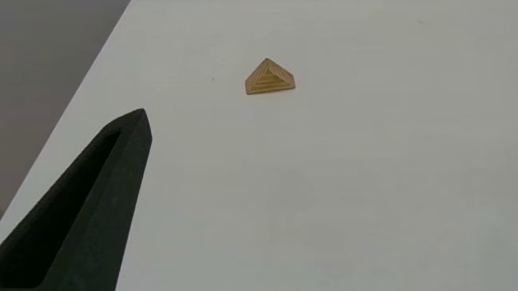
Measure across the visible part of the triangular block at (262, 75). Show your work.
True span ≈ 4.3 cm
Edge pixels: (246, 78), (289, 72)
Apparent span = √((289 - 246)² + (78 - 72)²) = 43 px
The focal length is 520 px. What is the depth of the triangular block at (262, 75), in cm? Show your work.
Distance from the camera = focal length · true span / apparent span = 520 · 4.3 / 43 = 52.0 cm
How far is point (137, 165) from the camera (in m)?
0.109
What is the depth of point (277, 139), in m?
0.450
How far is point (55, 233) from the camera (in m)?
0.086
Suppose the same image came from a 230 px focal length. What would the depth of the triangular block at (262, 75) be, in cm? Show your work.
Distance from the camera = focal length · true span / apparent span = 230 · 4.3 / 43 = 23.0 cm
